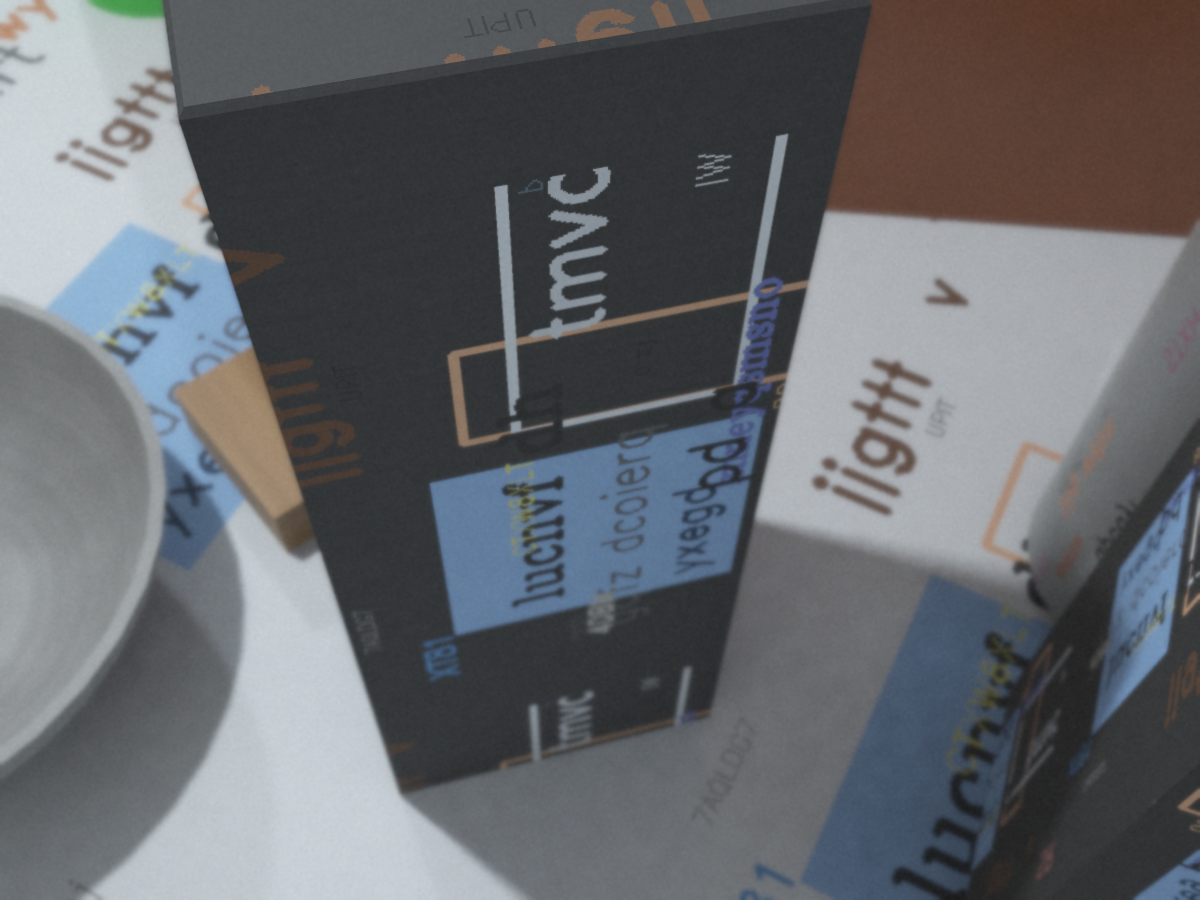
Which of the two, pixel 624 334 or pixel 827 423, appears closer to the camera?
pixel 624 334

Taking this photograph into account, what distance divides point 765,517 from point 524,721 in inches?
3.45

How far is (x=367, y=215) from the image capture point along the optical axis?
140 millimetres

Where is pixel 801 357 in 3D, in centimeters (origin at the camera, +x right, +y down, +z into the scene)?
(5.3, -2.4, 35.1)

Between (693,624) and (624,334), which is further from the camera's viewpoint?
(693,624)

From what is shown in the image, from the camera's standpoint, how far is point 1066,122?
34.5cm

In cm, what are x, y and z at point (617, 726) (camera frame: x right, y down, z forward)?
(0.4, 5.9, 28.4)

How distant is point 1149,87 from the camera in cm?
33.4

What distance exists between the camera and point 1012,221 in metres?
0.377

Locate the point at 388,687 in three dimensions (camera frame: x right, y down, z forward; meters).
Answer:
(-0.038, 0.043, 0.238)

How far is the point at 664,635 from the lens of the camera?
25.1 cm

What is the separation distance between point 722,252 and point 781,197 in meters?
0.010

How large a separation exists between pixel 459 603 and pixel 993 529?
158 millimetres

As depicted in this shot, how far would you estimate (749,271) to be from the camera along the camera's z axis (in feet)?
0.544

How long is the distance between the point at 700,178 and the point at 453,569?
0.276 ft

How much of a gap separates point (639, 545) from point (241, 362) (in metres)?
0.148

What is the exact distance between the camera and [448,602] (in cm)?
21.7

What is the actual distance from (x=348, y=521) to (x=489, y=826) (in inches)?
4.56

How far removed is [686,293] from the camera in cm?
16.6

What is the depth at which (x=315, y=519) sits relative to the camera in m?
0.186

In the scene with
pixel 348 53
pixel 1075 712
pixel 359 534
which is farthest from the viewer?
pixel 1075 712

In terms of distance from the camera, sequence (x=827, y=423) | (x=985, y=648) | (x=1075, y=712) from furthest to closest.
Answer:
(x=827, y=423) → (x=985, y=648) → (x=1075, y=712)
